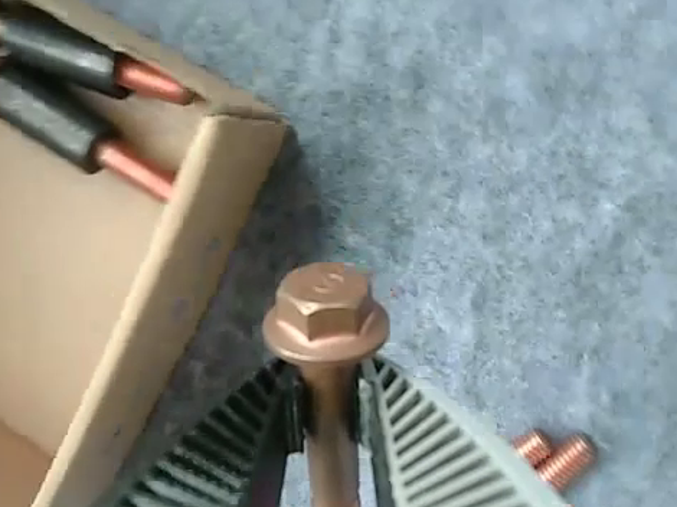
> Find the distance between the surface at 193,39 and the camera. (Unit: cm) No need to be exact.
19 centimetres
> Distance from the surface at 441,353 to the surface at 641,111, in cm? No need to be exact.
9 centimetres
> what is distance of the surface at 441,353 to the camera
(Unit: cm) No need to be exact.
20 centimetres
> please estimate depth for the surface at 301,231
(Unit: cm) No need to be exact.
20 centimetres
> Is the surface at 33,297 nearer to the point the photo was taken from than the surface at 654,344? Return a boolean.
false
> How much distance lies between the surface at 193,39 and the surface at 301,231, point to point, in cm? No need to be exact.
6 centimetres
